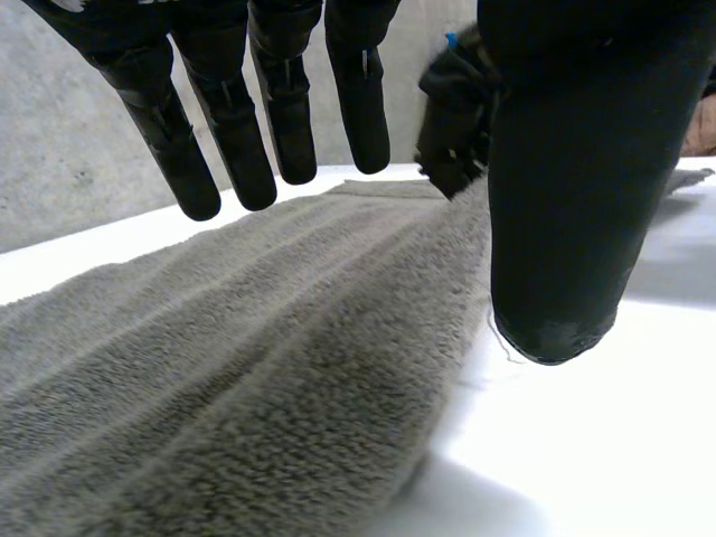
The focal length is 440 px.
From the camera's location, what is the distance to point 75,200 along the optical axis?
0.618 m

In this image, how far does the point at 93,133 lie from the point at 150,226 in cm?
16.0

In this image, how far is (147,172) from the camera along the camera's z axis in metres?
0.691

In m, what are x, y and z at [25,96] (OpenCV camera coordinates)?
(-0.429, -0.226, 0.560)

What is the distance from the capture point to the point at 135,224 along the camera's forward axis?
0.637 m

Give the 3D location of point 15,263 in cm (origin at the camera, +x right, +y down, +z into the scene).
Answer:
(-40.6, -1.0, 51.4)

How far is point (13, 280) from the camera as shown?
0.460 metres

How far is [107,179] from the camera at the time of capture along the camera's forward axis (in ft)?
2.125

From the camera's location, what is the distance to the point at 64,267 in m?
0.481

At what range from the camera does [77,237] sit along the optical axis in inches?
23.38

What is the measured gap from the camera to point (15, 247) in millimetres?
571

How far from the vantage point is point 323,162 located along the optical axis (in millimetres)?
990

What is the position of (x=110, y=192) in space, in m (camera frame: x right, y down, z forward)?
(-0.373, -0.119, 0.653)
